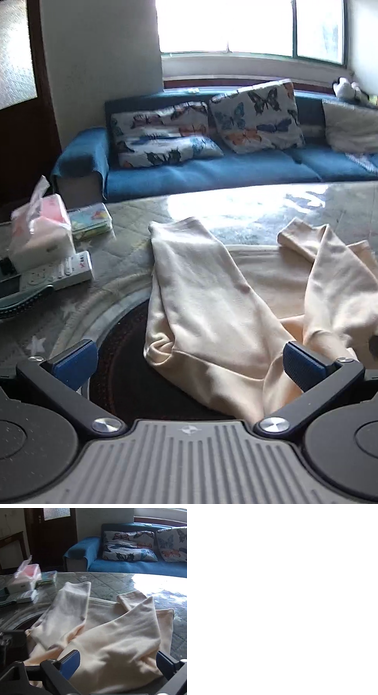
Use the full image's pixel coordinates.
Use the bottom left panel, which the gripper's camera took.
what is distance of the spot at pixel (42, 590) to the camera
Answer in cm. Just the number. 46.3
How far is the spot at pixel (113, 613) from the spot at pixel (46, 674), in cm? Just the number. 25.8
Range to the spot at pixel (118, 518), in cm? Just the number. 180.1
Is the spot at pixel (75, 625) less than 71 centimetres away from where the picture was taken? yes
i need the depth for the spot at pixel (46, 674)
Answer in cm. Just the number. 7.4
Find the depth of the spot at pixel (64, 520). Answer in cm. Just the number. 216.1
